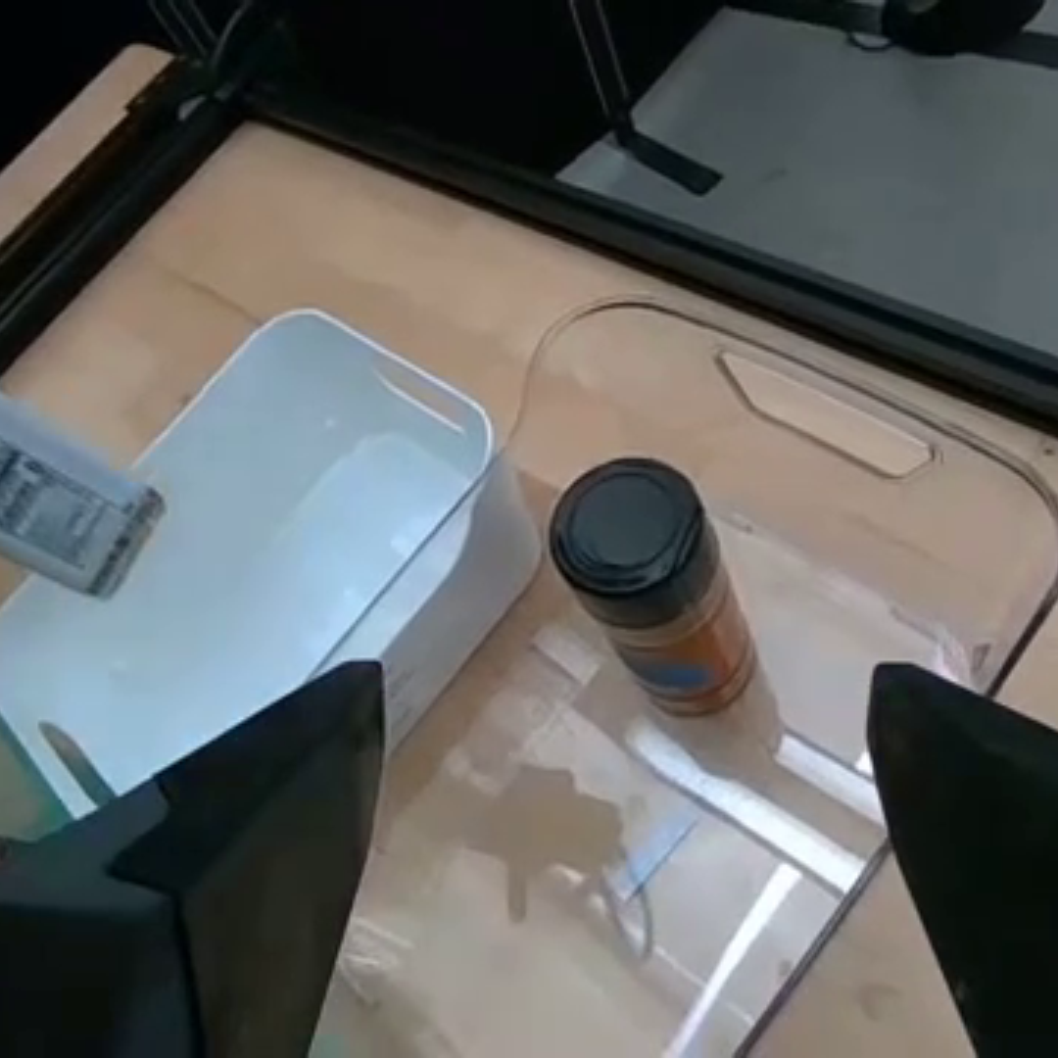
Edge to edge, how wide is the brown dark-lidded jar, in cm? Number only.
4.0
